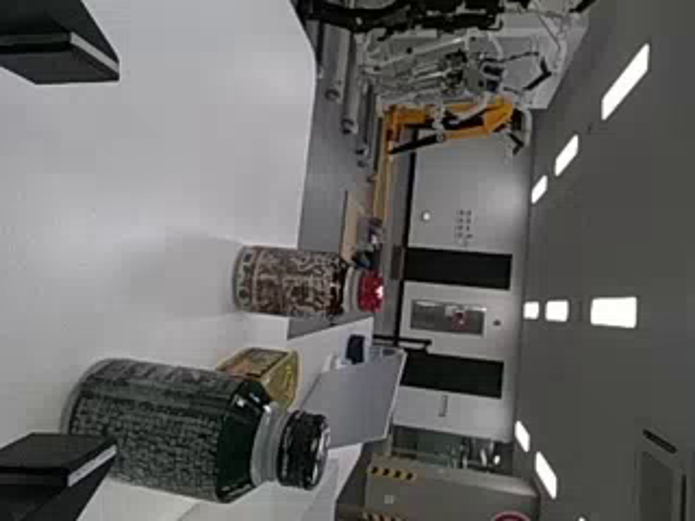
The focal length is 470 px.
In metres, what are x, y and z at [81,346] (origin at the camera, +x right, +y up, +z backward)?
(-0.146, -0.047, -0.257)

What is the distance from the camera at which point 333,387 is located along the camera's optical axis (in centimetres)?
114.8

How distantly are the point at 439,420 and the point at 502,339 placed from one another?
2.214 meters

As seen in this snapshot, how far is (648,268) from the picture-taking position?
4186 millimetres

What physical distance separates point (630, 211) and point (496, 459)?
696.7cm

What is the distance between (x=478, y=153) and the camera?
9963 mm

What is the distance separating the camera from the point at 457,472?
311.93 inches

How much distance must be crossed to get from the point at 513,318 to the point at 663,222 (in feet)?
20.088

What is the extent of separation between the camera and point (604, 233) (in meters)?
5.446

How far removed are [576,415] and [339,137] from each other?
4.553 meters

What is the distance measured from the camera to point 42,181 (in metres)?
0.223

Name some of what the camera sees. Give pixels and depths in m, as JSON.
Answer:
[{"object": "black cap", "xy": [302, 450], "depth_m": 0.238}, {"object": "red-capped bottle", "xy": [287, 281], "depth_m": 0.420}]

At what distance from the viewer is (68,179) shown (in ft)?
0.780

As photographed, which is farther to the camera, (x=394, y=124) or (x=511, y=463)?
(x=511, y=463)

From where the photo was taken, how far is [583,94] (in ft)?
22.604

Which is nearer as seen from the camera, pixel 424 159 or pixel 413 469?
pixel 413 469

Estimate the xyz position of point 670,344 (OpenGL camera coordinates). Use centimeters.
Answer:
(252.2, -65.5, -364.5)

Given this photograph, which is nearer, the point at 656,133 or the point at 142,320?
the point at 142,320
